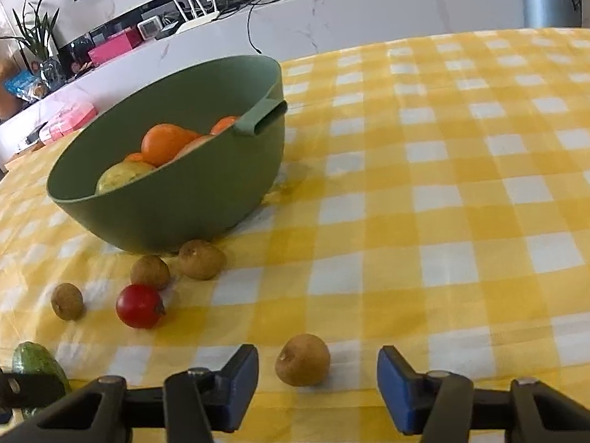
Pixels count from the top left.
Please report the distance between the lens and the single longan seen at column 303, row 359. Use inches. 6.8 in, roughly.
Does the single longan seen at column 303, row 359 measure less than 2.1 in from side to side? Yep.
